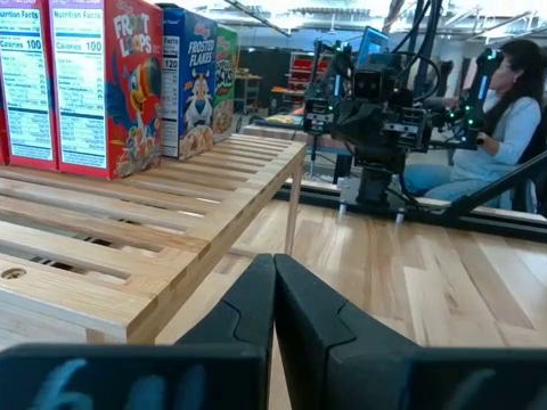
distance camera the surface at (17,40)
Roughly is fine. 9in
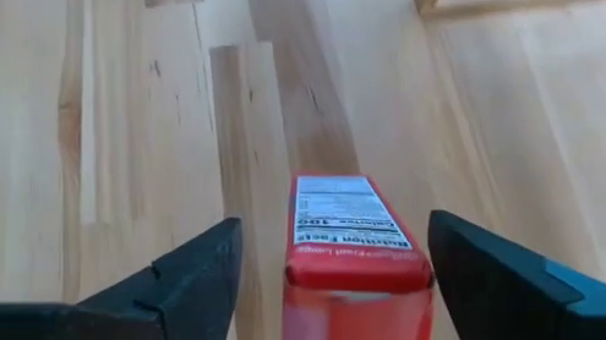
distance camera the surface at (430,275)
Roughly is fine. 4in
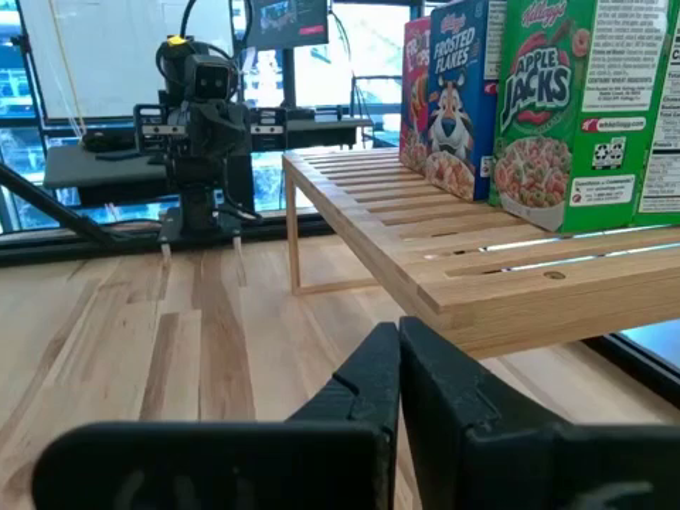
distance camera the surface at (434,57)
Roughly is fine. 13in
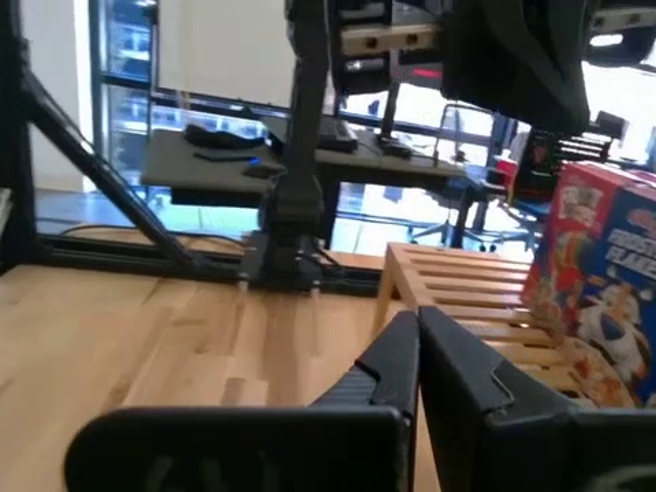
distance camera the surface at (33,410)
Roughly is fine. 17in
